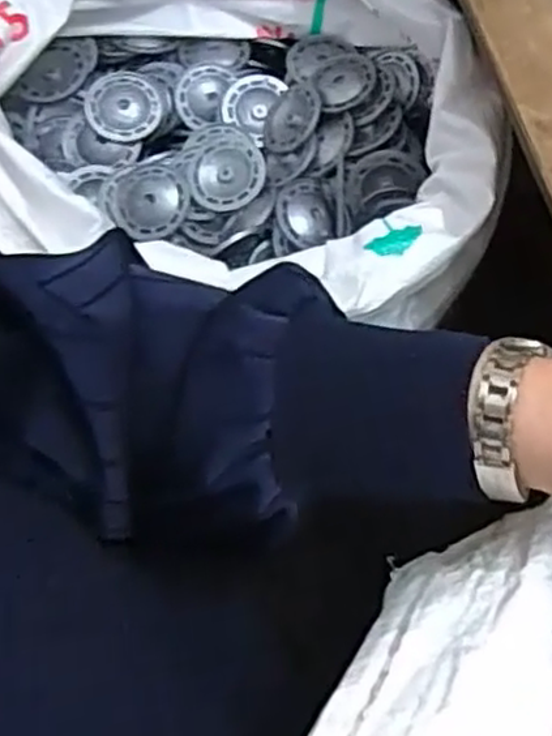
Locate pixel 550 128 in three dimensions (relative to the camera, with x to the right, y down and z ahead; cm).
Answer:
(12.9, -11.2, 36.6)

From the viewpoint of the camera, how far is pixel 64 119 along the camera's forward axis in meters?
0.643

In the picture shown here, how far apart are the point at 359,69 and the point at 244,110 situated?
96 mm

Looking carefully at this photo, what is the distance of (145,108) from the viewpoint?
638mm

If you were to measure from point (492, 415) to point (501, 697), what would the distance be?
86 millimetres

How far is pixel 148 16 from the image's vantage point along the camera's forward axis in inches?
25.41

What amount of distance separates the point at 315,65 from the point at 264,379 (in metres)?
0.401

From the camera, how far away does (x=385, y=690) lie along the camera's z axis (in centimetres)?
29.4

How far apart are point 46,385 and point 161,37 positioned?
0.428 meters

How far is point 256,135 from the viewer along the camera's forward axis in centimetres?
62.8

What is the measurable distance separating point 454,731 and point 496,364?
0.356 feet

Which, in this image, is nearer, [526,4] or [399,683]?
[399,683]

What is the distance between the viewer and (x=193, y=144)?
0.628m

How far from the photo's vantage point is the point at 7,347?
12.35 inches

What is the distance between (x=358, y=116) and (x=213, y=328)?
1.111 feet

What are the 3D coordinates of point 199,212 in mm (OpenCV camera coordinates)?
(-56, -118, 616)

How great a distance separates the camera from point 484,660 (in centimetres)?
29.5

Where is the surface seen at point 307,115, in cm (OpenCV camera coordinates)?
(2.2, -19.3, 61.1)

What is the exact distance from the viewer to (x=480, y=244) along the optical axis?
495 millimetres
